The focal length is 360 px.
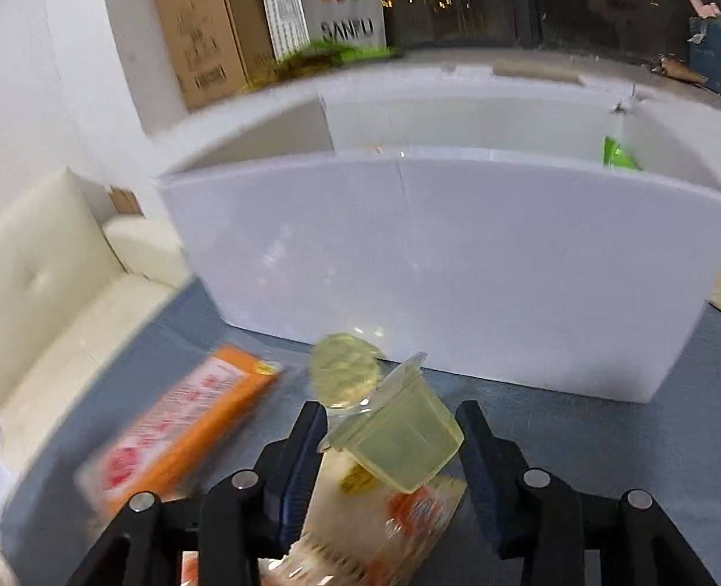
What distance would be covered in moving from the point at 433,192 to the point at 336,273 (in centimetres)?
6.5

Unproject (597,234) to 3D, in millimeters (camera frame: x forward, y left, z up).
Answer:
(99, -78, 21)

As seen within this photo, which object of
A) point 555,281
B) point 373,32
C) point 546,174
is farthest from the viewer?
point 373,32

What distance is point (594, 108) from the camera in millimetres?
211

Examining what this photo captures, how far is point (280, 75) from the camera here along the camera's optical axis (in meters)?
0.510

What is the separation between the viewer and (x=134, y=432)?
0.536ft

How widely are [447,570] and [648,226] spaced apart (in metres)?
0.148

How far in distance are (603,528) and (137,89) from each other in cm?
95.4

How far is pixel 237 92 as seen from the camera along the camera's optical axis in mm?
623

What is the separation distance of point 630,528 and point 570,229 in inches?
3.60

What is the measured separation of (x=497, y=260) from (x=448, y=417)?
0.194 ft

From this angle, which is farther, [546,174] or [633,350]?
[633,350]

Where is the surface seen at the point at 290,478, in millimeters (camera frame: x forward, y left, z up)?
(75, 17, -43)

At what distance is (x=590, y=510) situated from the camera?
59mm

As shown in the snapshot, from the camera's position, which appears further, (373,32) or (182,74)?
(373,32)

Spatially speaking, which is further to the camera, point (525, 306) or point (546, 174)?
point (525, 306)

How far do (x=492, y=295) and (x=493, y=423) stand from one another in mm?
65

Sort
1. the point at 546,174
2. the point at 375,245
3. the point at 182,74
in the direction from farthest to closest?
the point at 182,74 → the point at 375,245 → the point at 546,174

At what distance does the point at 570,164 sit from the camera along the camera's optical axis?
0.300 ft

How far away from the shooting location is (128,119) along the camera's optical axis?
0.658m

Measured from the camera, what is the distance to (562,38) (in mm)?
563

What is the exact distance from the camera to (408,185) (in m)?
0.119

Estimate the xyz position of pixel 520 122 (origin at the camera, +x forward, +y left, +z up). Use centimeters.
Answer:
(25.0, -12.8, 14.3)
